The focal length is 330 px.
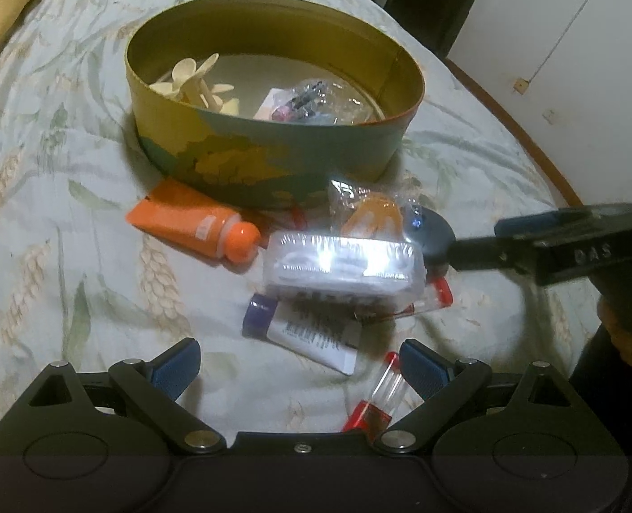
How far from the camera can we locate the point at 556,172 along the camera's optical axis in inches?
65.21

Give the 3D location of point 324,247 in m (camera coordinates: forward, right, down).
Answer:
(0.189, 0.005, -0.005)

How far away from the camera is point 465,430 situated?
5.8 centimetres

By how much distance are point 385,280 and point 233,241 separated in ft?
0.331

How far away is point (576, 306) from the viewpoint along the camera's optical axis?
297 mm

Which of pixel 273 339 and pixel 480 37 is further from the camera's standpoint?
pixel 480 37

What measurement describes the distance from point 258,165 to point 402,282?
12.4 centimetres

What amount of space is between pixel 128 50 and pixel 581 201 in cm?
222.3

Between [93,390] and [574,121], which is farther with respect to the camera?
[574,121]

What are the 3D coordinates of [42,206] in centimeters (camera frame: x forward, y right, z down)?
(19.7, -21.5, -4.1)

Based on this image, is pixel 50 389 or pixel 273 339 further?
pixel 273 339

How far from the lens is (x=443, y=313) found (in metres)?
0.247

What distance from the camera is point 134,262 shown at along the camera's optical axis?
0.670ft

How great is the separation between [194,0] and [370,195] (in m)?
0.306

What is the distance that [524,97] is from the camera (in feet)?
5.636

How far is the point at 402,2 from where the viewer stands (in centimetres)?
225.7

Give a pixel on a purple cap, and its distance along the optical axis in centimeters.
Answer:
(259,316), 19.9 centimeters

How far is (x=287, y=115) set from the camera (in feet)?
0.812
